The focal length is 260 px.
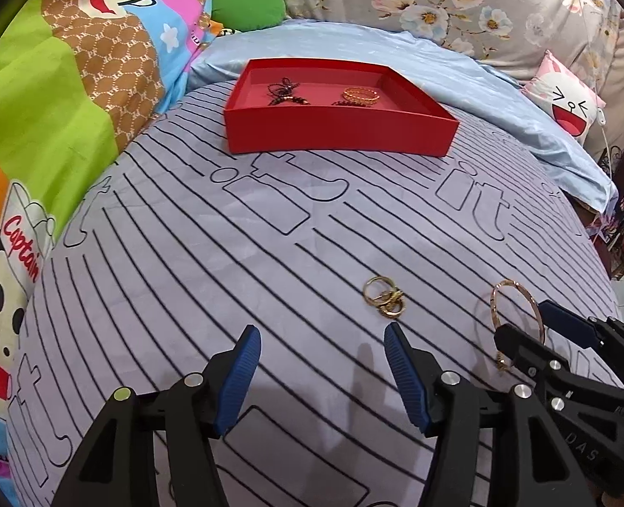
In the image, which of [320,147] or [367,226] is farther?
[320,147]

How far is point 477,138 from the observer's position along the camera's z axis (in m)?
0.321

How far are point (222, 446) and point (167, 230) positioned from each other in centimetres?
15.4

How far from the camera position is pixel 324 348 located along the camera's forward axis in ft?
0.456

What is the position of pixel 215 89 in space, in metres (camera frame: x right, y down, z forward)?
(-0.168, -0.284, 0.365)

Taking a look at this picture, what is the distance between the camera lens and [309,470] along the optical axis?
9.7 centimetres

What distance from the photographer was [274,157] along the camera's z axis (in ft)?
0.782

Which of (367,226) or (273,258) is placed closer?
(273,258)

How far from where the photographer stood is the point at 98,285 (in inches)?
5.76

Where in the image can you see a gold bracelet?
(360, 96)

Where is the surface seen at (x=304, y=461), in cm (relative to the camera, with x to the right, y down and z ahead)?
(-0.4, 10.4, 10.0)

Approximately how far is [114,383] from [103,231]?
5.15 inches

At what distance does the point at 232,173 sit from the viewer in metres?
0.221

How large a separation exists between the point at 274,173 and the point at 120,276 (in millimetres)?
154

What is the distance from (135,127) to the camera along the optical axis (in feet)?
0.892

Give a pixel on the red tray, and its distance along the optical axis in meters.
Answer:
[342, 132], 0.233 meters

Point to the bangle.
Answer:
(517,319)

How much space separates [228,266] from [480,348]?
0.178 meters

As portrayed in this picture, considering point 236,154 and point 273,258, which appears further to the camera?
point 236,154

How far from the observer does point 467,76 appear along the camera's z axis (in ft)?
1.819
